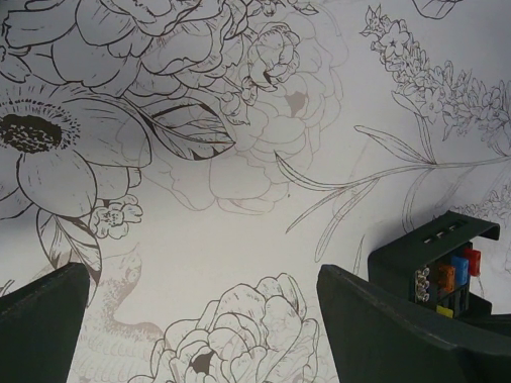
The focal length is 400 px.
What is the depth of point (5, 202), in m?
0.16
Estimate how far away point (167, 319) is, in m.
0.21
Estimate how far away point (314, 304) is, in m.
0.26
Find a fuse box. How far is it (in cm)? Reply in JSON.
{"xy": [426, 267], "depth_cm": 25.1}
